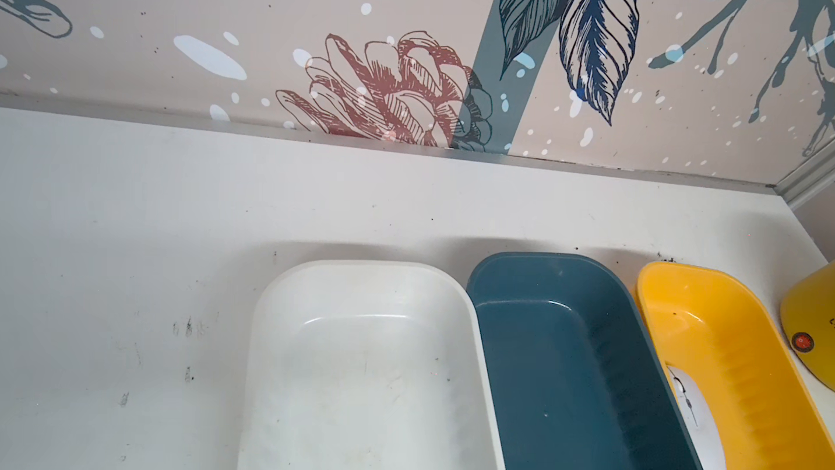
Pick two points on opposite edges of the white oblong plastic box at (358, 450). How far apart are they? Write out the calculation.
True size ≈ 16.1 cm
Opposite edges: (239, 450), (500, 450)
Size in the image = 500 − 239 = 261 px
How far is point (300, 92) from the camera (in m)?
0.450
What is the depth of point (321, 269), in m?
0.305
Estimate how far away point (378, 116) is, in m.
0.491
